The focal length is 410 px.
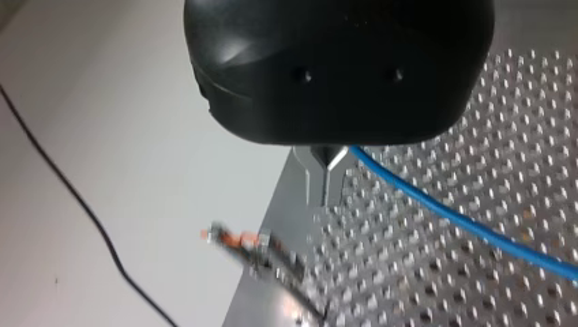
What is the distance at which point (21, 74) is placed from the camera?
0.632 meters

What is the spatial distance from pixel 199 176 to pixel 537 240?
33.0 centimetres

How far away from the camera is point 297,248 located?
0.354m

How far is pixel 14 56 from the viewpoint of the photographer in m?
0.660

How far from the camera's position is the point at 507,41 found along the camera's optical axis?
16.14 inches

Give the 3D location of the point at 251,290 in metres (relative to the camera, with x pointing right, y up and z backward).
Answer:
(-0.035, -0.096, -0.346)

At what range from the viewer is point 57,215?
1.537 feet

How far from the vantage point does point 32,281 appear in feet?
1.415

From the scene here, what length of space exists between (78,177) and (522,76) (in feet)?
1.604

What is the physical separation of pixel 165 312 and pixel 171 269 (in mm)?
42

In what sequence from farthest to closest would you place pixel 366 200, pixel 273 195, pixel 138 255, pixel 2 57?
pixel 2 57, pixel 138 255, pixel 273 195, pixel 366 200

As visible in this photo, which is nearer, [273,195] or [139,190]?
[273,195]

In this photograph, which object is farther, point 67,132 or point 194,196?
point 67,132

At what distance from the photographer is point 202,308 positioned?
374 millimetres

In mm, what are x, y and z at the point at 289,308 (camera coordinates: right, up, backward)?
(-3, -105, -330)

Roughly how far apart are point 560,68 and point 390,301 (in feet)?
0.872

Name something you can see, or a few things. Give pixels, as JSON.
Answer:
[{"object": "blue cable", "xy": [470, 228]}]

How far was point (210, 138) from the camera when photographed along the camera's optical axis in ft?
1.612
